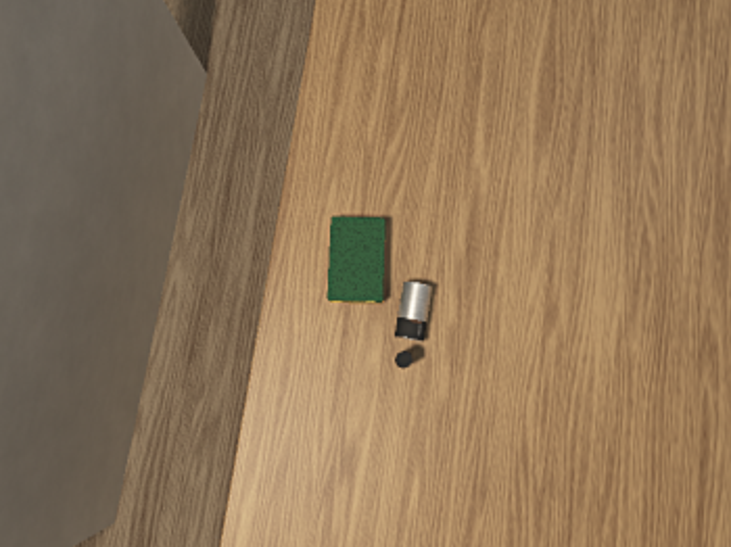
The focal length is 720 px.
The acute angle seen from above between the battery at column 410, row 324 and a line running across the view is 80 degrees.
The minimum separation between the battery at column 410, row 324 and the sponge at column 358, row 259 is 1.9 centimeters.
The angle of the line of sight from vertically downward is 8 degrees.
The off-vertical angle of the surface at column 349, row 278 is 90 degrees.
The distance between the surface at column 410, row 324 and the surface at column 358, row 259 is 9.1 centimeters.
